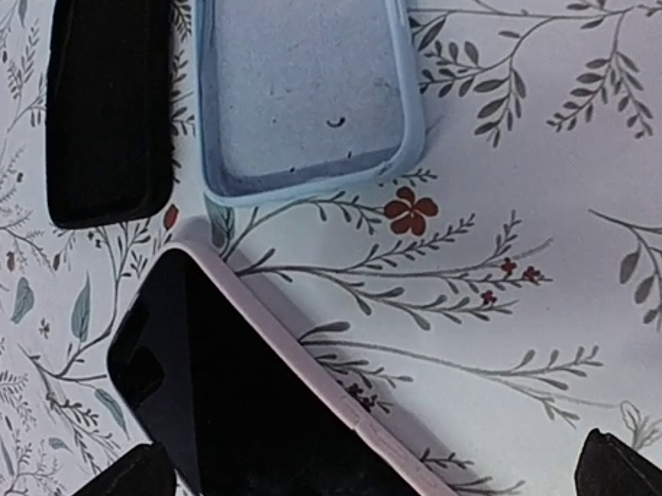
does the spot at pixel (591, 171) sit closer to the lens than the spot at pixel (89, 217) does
Yes
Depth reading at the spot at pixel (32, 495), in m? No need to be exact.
0.25
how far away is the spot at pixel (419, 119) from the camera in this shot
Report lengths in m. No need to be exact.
0.13
